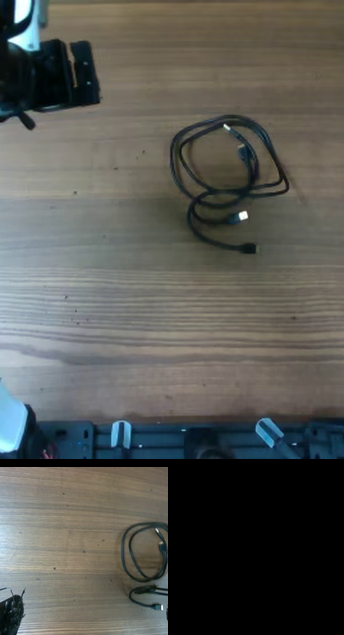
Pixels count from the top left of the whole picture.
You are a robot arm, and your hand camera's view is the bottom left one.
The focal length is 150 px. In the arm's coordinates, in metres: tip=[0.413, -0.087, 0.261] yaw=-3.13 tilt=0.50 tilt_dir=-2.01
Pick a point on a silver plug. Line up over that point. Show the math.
Silver plug: pixel (158, 606)
Going straight down, the gripper lands at: (70, 563)
Offset right in the image ≈ 0.244 m
Offset up in the image ≈ -0.124 m
Image right, in the arm's axes = (cos(yaw), sin(yaw)) = (cos(-3.13), sin(-3.13)) = (-1.000, -0.012)
Image up, in the arm's axes = (-sin(yaw), cos(yaw)) = (0.012, -1.000)
Move = offset right × image right + offset up × image up = 0.244 × (-1.000, -0.012) + (-0.124) × (0.012, -1.000) = (-0.245, 0.121) m
Target = tip + move = (0.413, -0.087) + (-0.245, 0.121) = (0.168, 0.034) m
Distance to move = √((-0.245)² + 0.121²) = 0.273 m
Lined up to begin with (within 0.02 m)? 0.273 ≥ 0.02, so no
